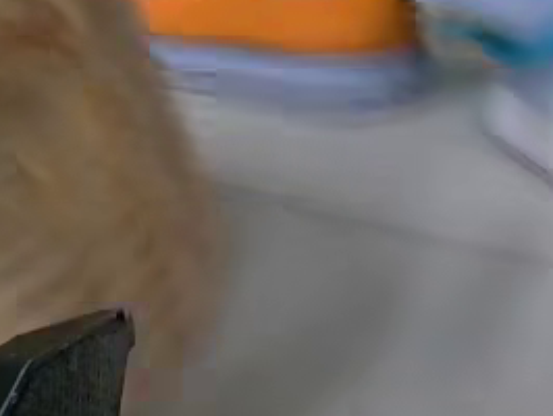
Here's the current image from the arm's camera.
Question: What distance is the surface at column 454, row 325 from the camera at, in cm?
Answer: It's about 24.1 centimetres away.

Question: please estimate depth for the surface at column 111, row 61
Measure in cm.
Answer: Roughly 21.6 centimetres.

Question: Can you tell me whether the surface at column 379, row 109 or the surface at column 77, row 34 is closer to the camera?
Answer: Going with the surface at column 77, row 34.

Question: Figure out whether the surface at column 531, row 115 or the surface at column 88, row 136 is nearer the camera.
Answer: The surface at column 88, row 136 is nearer.

